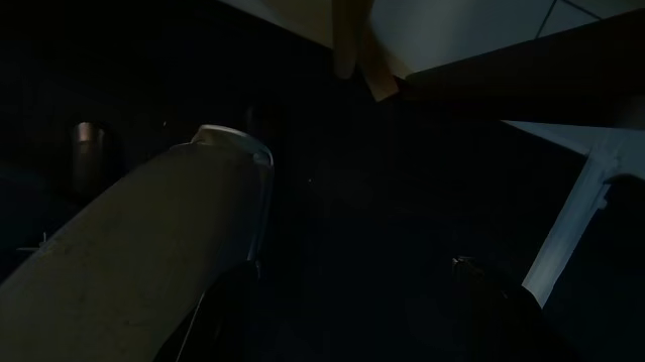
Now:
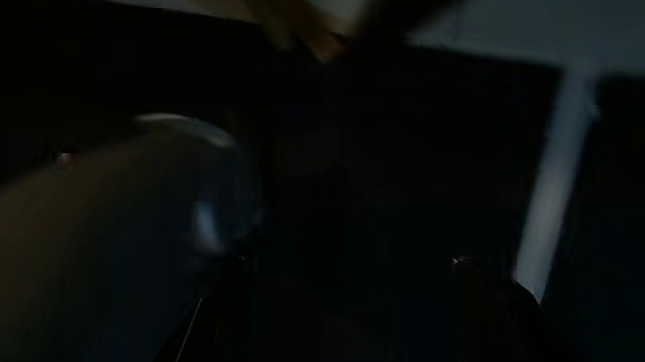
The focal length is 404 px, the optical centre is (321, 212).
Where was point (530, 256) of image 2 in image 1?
hidden
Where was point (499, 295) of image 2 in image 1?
on the gripper
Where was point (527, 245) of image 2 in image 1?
hidden
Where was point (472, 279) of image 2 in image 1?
on the gripper
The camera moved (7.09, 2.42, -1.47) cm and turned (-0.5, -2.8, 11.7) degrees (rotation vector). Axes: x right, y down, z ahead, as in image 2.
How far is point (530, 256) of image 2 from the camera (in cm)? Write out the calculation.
Match in image 1: hidden, so can't triangulate
Depth ≈ 64.2 cm
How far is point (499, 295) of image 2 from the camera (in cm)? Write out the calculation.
Match in image 1: it moves with the camera, so can't triangulate
Depth ≈ 8.8 cm
